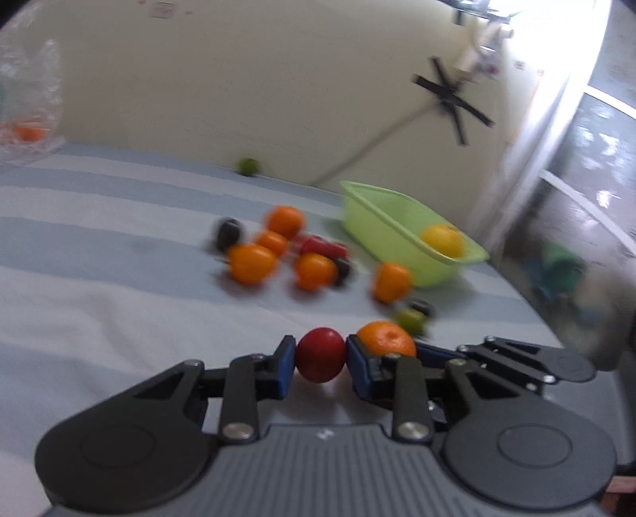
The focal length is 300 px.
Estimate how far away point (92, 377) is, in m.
0.107
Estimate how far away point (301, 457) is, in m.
0.050
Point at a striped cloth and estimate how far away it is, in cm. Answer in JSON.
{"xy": [111, 289], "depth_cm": 15.2}
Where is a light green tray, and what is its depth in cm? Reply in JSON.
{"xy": [387, 221], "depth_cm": 29.4}
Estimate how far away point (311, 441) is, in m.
0.055
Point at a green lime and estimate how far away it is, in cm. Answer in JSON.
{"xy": [412, 320], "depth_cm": 22.5}
